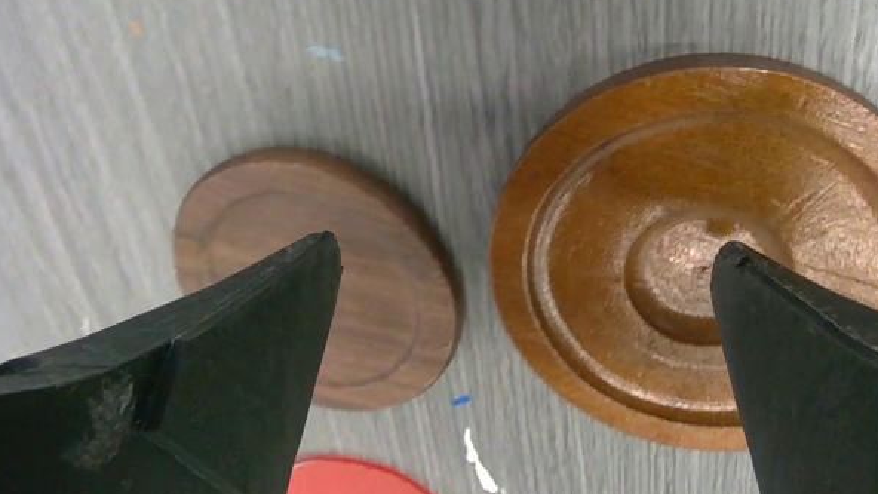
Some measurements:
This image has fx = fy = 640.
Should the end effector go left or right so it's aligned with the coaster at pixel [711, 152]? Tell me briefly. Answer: I'd say right.
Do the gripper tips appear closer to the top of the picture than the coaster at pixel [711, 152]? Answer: No.
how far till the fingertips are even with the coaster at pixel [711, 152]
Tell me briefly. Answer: 1.5cm ahead.
